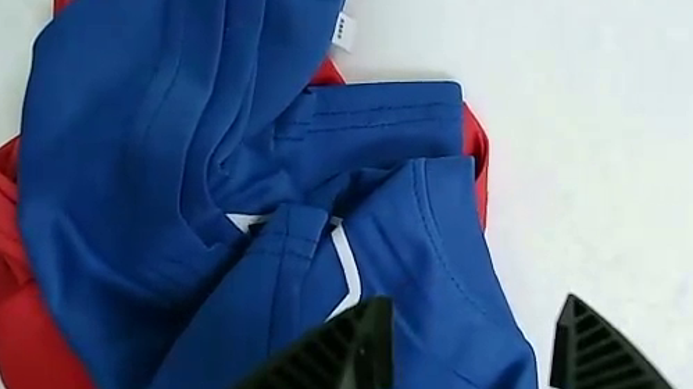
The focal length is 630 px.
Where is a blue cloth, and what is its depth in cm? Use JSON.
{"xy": [188, 172], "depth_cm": 18.8}
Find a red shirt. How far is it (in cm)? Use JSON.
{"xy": [34, 327], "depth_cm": 21.3}
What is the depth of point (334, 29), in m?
0.231
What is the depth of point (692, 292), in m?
0.239
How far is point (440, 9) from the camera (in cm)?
24.3
